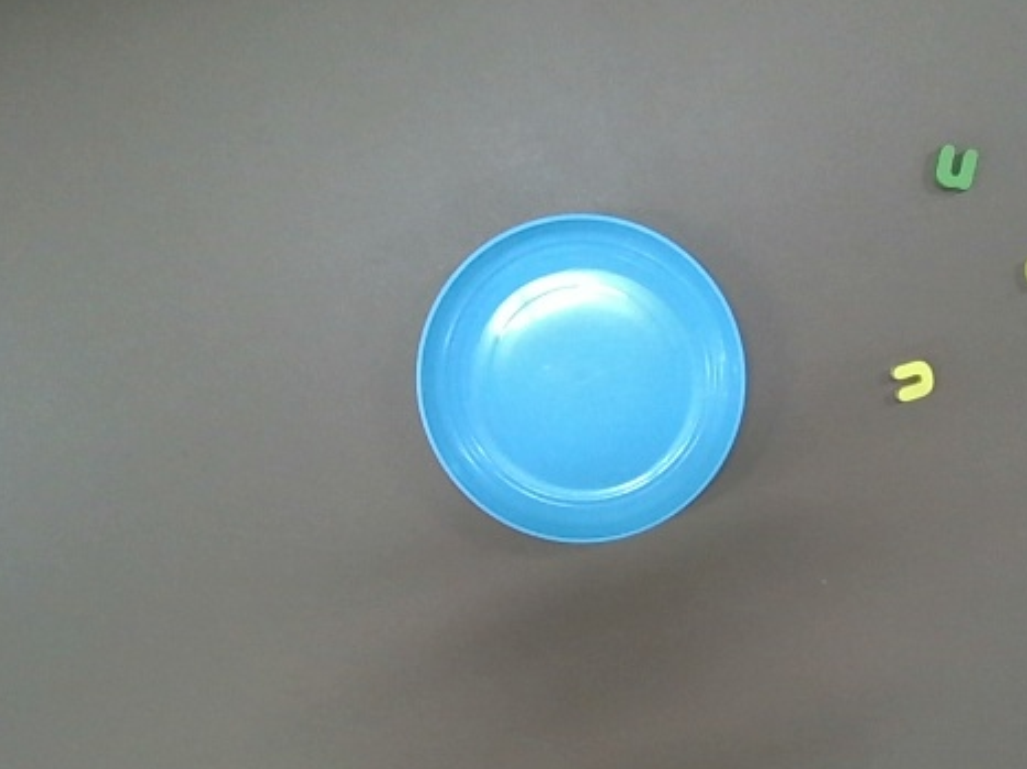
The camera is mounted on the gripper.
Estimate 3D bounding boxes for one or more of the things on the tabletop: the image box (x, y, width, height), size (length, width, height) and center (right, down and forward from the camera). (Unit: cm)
- blue plate: [417, 216, 328, 326], [19.2, 19.2, 1.8], [4.3, 0.0, 53.0] cm

